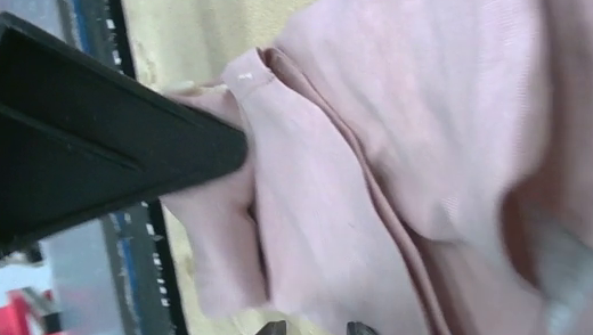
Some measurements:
deeper object, the point at x=325, y=104 vs the point at x=276, y=262: The point at x=276, y=262
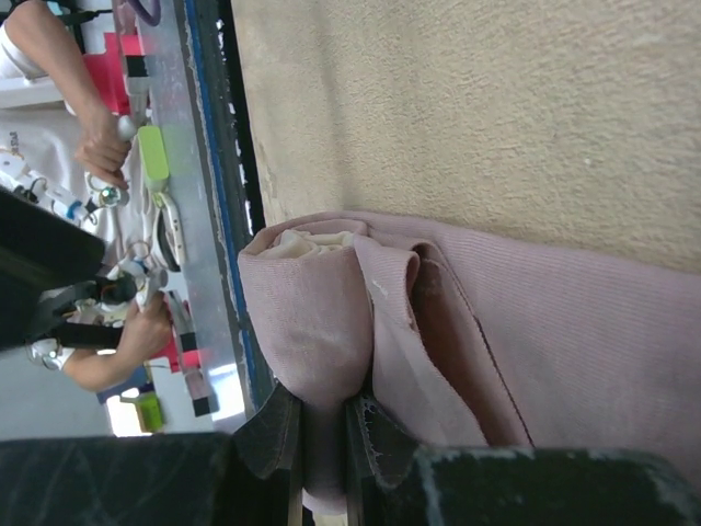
deeper object, the point at x=20, y=135 vs the point at x=168, y=270: The point at x=168, y=270
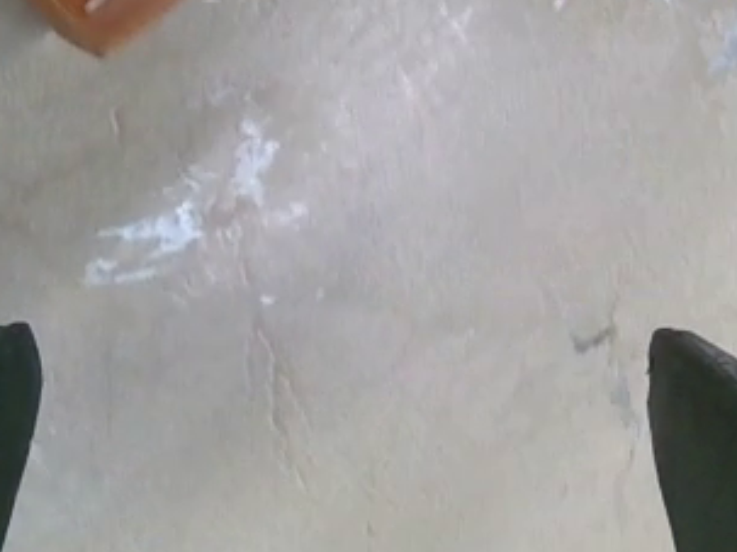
deeper object, the point at x=512, y=419 vs the point at x=132, y=115: The point at x=512, y=419
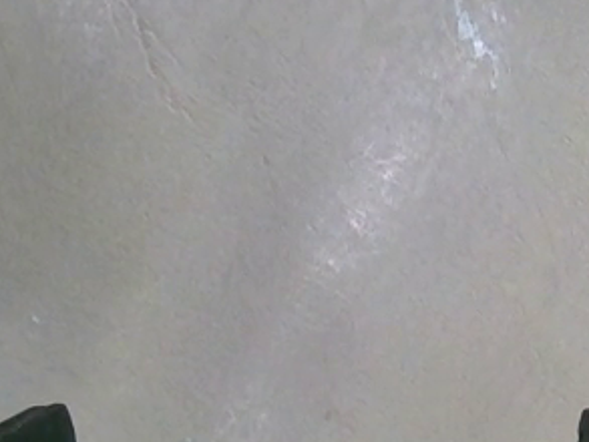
deeper object, the point at x=7, y=322 vs the point at x=553, y=430: The point at x=553, y=430
